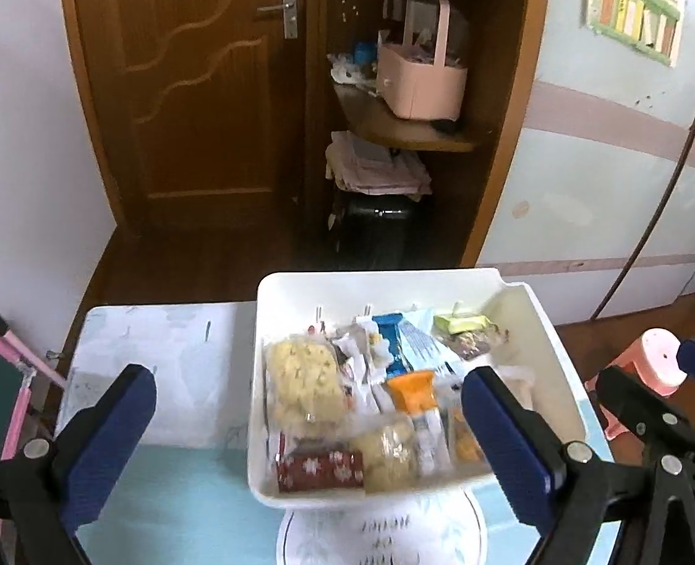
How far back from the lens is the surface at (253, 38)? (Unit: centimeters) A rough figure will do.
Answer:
~102 cm.
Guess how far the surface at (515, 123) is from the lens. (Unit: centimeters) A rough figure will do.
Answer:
~69 cm.
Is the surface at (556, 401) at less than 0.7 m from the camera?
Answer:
Yes.
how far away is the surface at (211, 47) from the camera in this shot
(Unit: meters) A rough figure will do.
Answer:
~1.02 m.
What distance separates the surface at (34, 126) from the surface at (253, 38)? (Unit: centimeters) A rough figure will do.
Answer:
~76 cm.
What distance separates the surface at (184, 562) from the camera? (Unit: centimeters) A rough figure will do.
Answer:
~26 cm.
